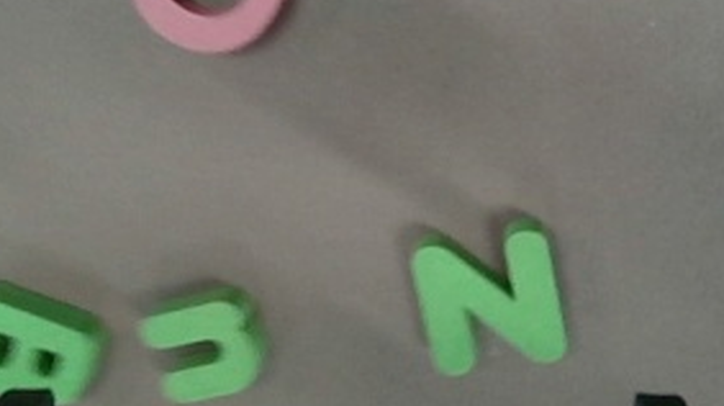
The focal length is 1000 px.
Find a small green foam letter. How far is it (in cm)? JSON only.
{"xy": [458, 289], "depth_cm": 21.9}
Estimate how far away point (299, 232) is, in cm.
22.5
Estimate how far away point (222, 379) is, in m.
0.23
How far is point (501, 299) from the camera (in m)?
0.22
